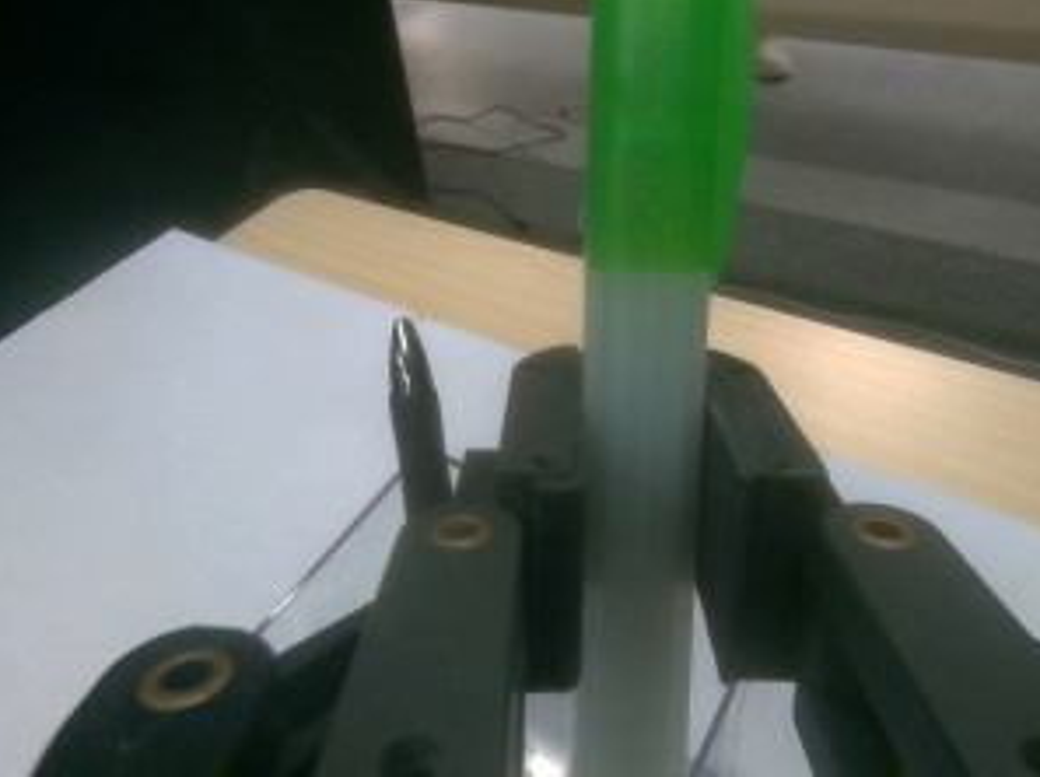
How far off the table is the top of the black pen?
~0.133 m

